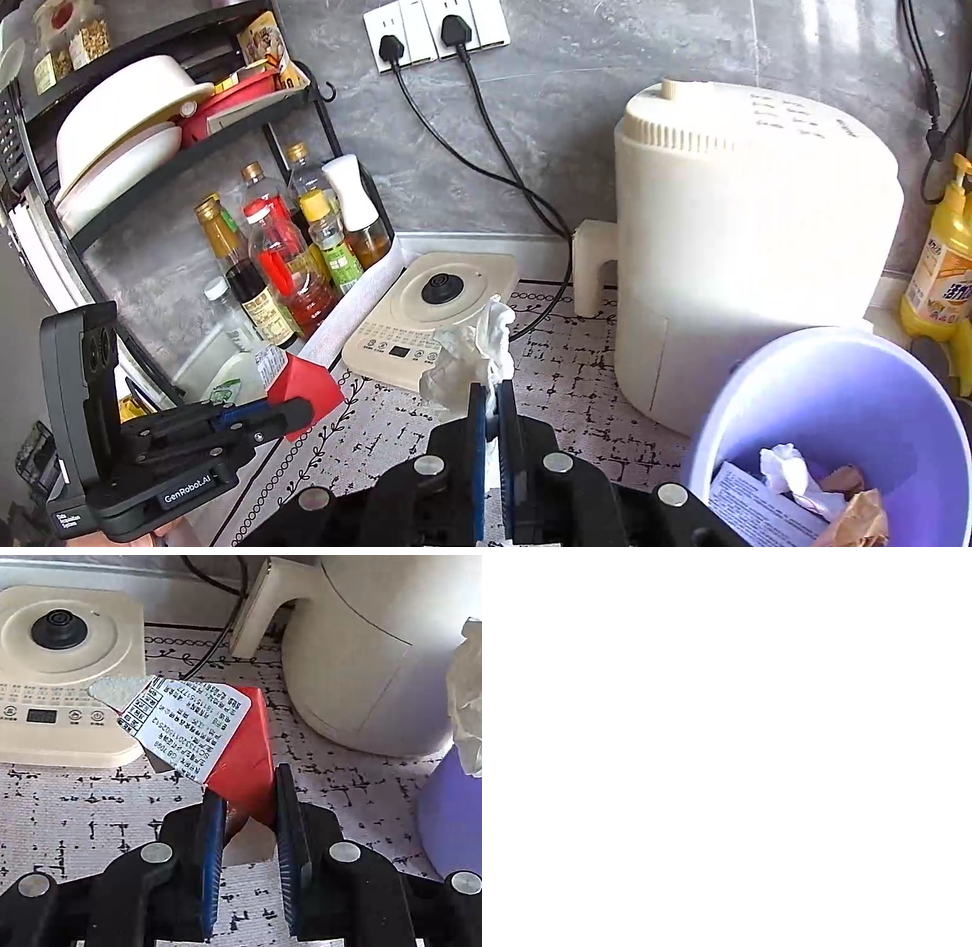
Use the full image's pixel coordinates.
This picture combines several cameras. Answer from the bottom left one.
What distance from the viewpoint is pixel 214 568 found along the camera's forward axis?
42.5 cm

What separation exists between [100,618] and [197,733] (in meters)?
0.323

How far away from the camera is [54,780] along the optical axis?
28.3 cm

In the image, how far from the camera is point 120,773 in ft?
1.004

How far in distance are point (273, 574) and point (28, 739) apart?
0.807 ft

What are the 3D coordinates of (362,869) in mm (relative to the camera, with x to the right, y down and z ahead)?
(24, 25, 77)

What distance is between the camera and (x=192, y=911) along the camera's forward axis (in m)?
0.075

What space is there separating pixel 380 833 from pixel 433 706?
0.404 feet

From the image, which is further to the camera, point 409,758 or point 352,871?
point 409,758

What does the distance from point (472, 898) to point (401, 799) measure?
32.3 centimetres

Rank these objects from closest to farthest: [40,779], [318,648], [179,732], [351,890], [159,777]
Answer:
[351,890], [179,732], [40,779], [159,777], [318,648]

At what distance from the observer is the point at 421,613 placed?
26.6 cm

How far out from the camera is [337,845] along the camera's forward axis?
8.6 centimetres

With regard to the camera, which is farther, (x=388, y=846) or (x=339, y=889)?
(x=388, y=846)

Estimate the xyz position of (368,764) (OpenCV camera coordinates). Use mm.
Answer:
(125, 16, 385)

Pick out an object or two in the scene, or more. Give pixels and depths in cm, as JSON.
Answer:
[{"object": "cream air fryer", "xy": [415, 624], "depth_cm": 27.3}, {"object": "red carton", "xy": [240, 754], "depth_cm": 10.8}]

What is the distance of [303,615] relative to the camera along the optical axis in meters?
0.370

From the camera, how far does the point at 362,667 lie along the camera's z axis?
31.6 cm
